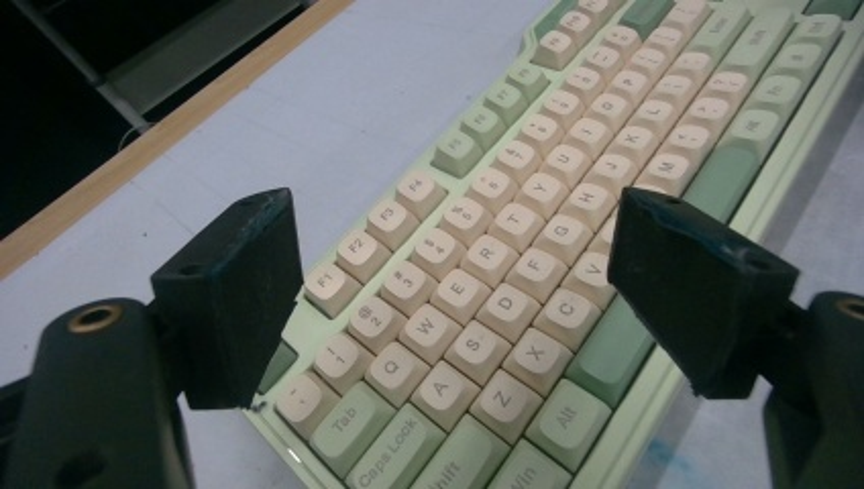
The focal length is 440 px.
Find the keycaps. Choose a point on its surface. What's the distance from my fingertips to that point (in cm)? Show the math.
Where the fingertips would meet: at (452, 225), depth ≈ 10.8 cm
Keycaps: at (490, 296), depth ≈ 16.9 cm
Forward = object depth - fingertip depth = 16.9 - 10.8 = 6.1 cm
Right of the fingertips ≈ 1.7 cm
Down from the fingertips ≈ 2.4 cm
Distance = sqrt(forward^2 + right^2 + down^2) = sqrt(6.1^2 + 1.7^2 + 2.4^2) = 6.8 cm
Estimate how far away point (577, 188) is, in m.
0.181
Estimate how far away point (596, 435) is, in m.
0.134
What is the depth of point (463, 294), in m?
0.166
